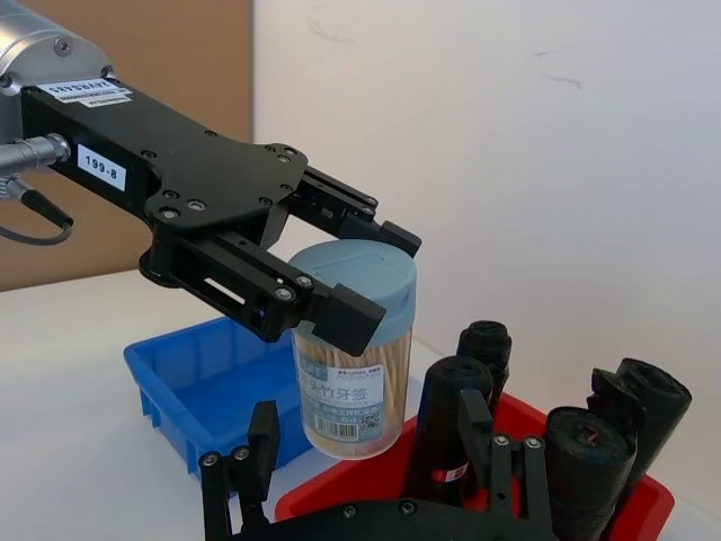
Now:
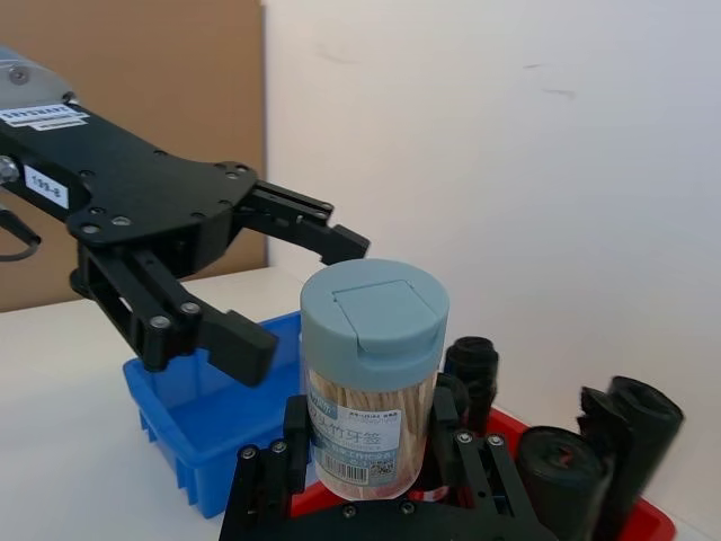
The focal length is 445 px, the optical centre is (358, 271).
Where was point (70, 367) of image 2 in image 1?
[60, 352]
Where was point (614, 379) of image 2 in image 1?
[623, 361]
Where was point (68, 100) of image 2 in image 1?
[105, 75]
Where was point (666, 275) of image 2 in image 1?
[666, 262]
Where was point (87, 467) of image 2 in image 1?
[90, 453]
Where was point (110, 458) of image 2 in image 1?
[114, 443]
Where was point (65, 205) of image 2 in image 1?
[122, 187]
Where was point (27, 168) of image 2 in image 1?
[81, 147]
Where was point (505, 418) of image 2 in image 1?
[508, 399]
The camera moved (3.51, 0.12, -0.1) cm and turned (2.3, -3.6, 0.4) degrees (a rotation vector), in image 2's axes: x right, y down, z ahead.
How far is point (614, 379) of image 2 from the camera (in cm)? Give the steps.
In image 1: (623, 361)
Lens distortion: small
Without the rotation = (623, 361) rotated by (-2.3, 3.6, -0.4) degrees = (666, 382)
Disparity in x = 666 - 614 = 52 px
Pixels from centre = 666 - 358 = 308 px
Depth = (focal length × move right - pixels from centre × move ahead) / disparity = (445 × 3.51 - 308 × (-0.1)) / 52 = (1561.95 - (-30.8)) / 52 = 1592.75 / 52 = 30.6 cm
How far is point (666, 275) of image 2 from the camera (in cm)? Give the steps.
In image 1: (666, 262)
Lens distortion: small
Without the rotation = (666, 262) rotated by (-2.3, 3.6, -0.4) degrees = (709, 278)
Disparity in x = 709 - 666 = 43 px
Pixels from centre = 709 - 358 = 351 px
Depth = (focal length × move right - pixels from centre × move ahead) / disparity = (445 × 3.51 - 351 × (-0.1)) / 43 = (1561.95 - (-35.1)) / 43 = 1597.05 / 43 = 37.1 cm
